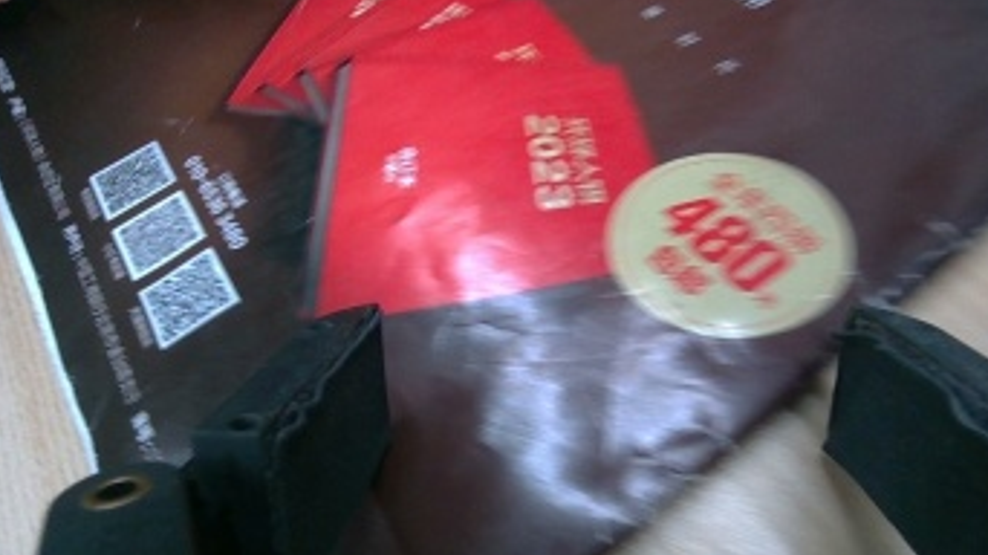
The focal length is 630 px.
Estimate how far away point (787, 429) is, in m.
0.105
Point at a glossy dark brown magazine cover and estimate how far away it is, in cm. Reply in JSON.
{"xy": [619, 221], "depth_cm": 12.0}
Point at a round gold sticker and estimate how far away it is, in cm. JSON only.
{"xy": [729, 229], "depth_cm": 11.7}
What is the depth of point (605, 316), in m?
0.112
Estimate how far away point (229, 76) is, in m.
0.151
